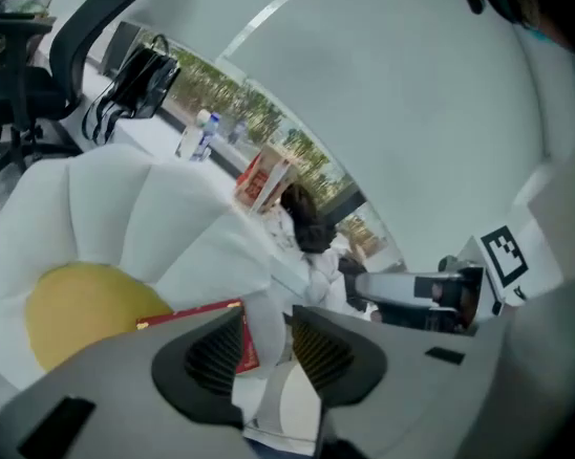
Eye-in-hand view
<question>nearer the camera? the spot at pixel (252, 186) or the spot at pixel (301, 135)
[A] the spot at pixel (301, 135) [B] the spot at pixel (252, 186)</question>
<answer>[B]</answer>
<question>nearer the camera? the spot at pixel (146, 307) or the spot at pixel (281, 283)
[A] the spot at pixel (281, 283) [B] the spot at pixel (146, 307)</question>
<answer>[B]</answer>
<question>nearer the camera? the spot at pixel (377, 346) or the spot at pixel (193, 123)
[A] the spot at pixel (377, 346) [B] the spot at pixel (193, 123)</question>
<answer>[A]</answer>
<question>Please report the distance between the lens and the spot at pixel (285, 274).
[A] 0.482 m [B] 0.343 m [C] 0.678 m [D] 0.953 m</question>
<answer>[C]</answer>
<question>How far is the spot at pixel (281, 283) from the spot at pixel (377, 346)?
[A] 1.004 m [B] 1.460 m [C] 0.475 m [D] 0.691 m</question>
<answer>[D]</answer>
